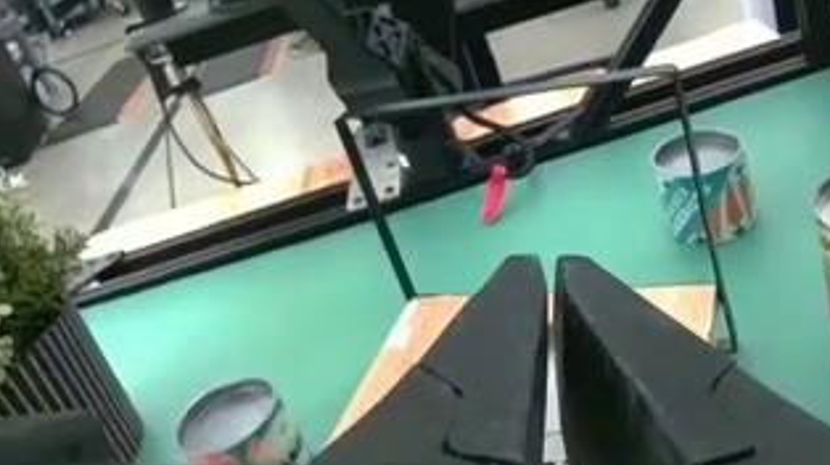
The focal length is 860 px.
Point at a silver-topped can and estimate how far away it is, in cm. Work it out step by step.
Location: (236, 434)
Endpoints: (177, 427), (294, 422)
Span in pixels = sqrt((294 - 177)**2 + (427 - 422)**2) = 117 px
Physical span ~ 6.8 cm
Distance from the camera = focal length * physical span / span in pixels = 860 * 6.8 / 117 = 50.0 cm
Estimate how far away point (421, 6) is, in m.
1.10
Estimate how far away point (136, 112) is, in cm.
448.2
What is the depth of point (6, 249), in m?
0.52
